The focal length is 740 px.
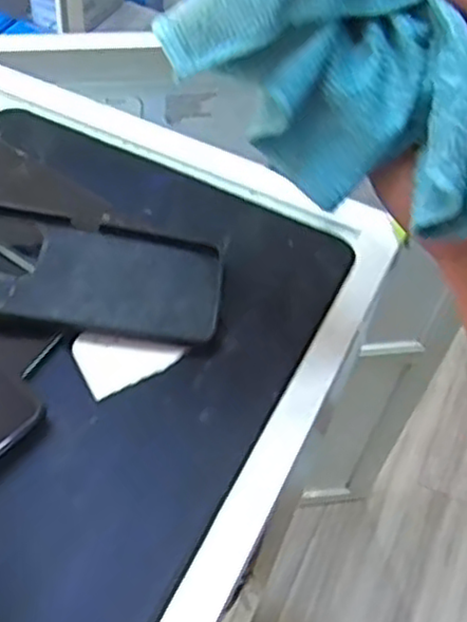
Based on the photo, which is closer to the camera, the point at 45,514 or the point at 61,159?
the point at 45,514

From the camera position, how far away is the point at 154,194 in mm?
531

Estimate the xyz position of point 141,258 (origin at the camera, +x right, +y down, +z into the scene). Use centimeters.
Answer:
(-5.9, -3.4, 47.1)

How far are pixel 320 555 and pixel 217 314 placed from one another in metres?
1.10

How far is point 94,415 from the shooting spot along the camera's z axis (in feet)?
1.36

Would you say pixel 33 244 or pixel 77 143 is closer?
pixel 33 244

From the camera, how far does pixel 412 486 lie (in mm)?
1621

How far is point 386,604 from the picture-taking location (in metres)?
1.42

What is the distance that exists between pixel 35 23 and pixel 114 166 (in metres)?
1.07

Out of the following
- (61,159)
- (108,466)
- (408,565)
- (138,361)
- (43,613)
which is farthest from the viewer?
(408,565)

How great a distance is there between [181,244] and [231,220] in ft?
0.18

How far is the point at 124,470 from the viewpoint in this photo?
0.40 meters

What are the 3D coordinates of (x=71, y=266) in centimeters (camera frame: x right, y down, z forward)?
(-10.1, -2.8, 45.9)

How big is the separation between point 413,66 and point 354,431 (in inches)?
46.51

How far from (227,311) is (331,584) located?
1.10 metres

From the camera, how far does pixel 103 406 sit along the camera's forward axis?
0.42 m

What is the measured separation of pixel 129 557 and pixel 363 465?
1.16 metres

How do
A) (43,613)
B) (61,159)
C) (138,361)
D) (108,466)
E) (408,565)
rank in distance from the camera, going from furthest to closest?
1. (408,565)
2. (61,159)
3. (138,361)
4. (108,466)
5. (43,613)

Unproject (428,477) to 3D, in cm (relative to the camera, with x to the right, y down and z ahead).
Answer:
(41.9, 36.0, 161.0)

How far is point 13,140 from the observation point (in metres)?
0.54

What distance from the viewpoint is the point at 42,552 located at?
0.37 m

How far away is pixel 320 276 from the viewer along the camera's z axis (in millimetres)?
491
